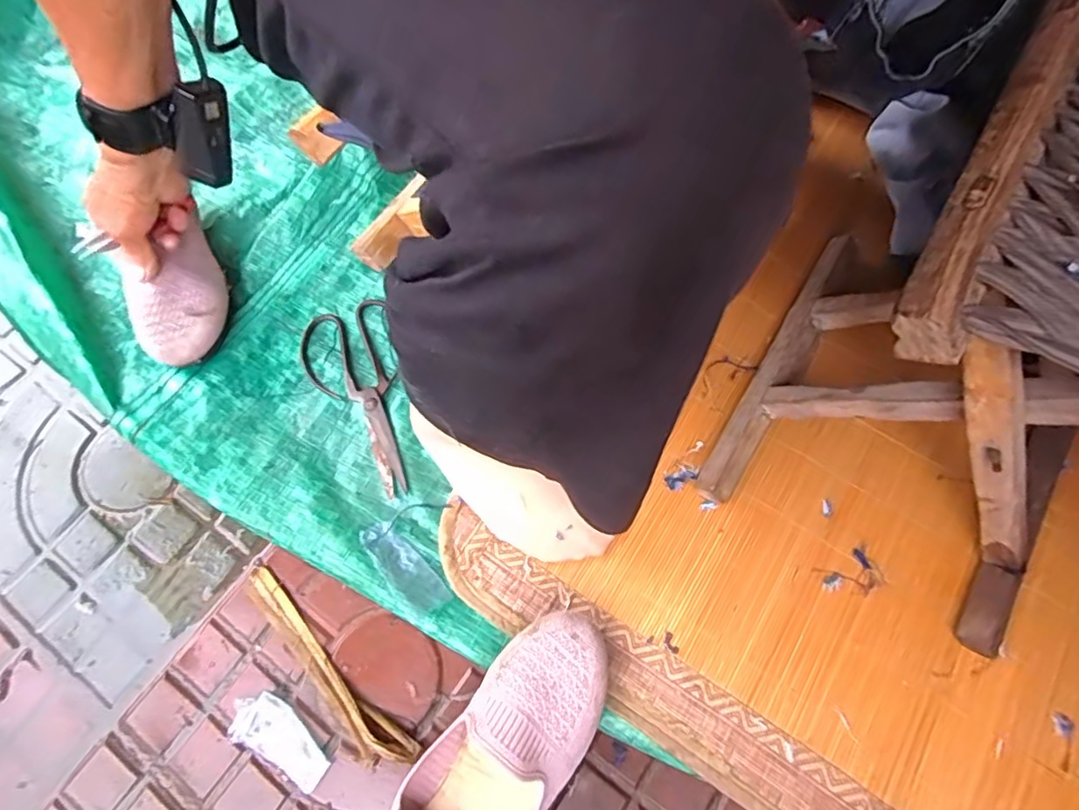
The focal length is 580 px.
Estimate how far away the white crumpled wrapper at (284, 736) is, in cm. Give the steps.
Edge pixels: (234, 703), (328, 769)
True size ≈ 8.8 cm
Size in the image = √((328 − 234)² + (769 − 703)²) = 115 px
Distance from the camera = focal length × true size / size in the image = 580 × 8.8 / 115 = 44.4 cm
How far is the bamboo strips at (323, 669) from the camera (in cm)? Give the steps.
Edge pixels: (251, 573), (411, 762)
True size ≈ 19.5 cm
Size in the image = √((411 − 251)² + (762 − 573)²) = 248 px
Distance from the camera = focal length × true size / size in the image = 580 × 19.5 / 248 = 45.6 cm
